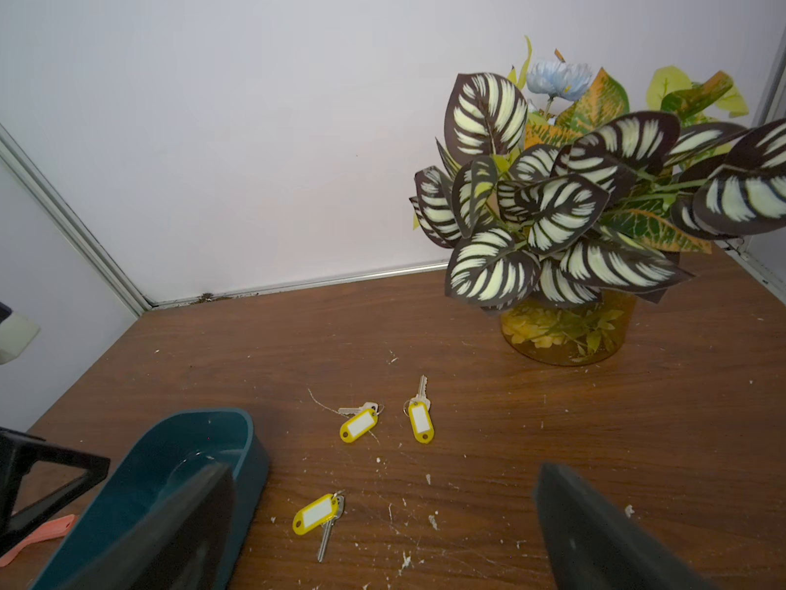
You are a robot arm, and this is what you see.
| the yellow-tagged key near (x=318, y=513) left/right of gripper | Left |
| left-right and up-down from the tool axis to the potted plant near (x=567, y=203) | 11.1 centimetres right, then 4.6 centimetres up |
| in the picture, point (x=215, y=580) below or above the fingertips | Below |
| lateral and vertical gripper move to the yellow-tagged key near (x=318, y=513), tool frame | 6.2 centimetres left, then 24.6 centimetres down |
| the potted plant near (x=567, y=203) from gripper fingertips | 18.4 centimetres |
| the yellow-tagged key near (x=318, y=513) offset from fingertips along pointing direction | 14.7 centimetres |
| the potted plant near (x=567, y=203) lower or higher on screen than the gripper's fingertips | Higher |
